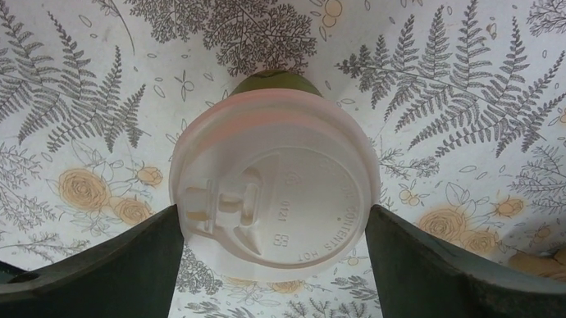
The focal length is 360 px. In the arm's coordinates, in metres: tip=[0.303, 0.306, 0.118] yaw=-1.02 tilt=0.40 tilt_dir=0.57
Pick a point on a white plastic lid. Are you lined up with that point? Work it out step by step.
White plastic lid: pixel (274, 173)
Spot straight below the gripper: (274, 213)
Gap right in the image ≈ 0.000 m
Gap up in the image ≈ 0.023 m
Image right, in the arm's axes = (cos(yaw), sin(yaw)) = (cos(-1.02), sin(-1.02)) = (0.523, -0.852)
Image up, in the arm's axes = (-sin(yaw), cos(yaw)) = (0.852, 0.523)
Move = gap right × image right + gap up × image up = 0.000 × (0.523, -0.852) + 0.023 × (0.852, 0.523) = (0.020, 0.012) m
New position = tip + move = (0.303, 0.306) + (0.020, 0.012) = (0.323, 0.318) m
Length of the move = √(0.020² + 0.012²) = 0.023 m
Lined up (within 0.02 m)? 0.023 ≥ 0.02, so no
